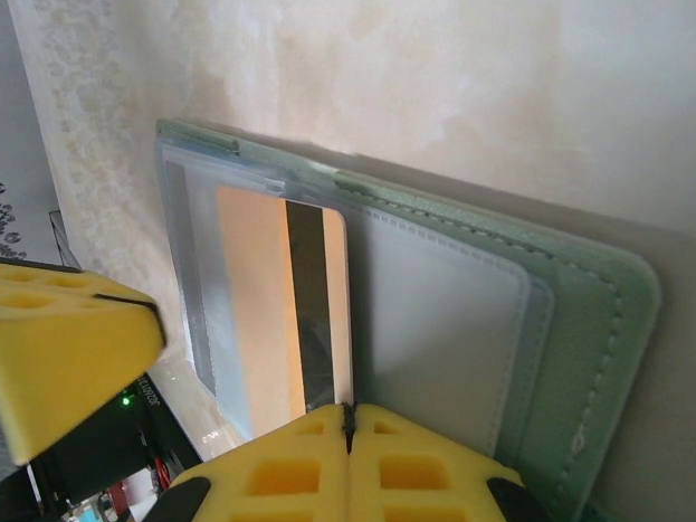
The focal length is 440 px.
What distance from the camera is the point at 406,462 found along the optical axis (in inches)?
2.75

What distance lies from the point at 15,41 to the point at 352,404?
1.709 ft

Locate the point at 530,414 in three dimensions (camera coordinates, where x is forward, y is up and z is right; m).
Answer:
(0.069, -0.024, 0.029)

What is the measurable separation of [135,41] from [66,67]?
5.13 inches

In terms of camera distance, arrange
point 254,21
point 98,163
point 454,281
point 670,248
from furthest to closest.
point 98,163
point 254,21
point 454,281
point 670,248

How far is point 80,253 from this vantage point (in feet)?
1.32

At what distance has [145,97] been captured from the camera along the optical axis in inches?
6.66

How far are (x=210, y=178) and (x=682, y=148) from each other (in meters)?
0.11

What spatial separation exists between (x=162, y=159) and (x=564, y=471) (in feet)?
0.51

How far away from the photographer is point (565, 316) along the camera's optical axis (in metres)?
0.06

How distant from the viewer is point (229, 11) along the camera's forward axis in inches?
4.30

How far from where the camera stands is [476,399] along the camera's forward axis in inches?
3.02

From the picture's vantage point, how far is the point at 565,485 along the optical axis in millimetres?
67

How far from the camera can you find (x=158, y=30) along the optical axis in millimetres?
145

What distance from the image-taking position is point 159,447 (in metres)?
0.30

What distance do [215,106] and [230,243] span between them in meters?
0.04

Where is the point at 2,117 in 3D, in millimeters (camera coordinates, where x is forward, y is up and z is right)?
(443, 145, -351)

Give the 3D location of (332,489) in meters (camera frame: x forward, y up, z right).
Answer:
(0.060, -0.031, -0.002)

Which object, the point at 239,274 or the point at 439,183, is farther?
the point at 239,274

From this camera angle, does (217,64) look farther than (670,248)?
Yes

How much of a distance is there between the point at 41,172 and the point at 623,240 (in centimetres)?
58.1

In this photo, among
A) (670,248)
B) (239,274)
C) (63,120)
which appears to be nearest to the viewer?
(670,248)

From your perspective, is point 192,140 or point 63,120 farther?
point 63,120
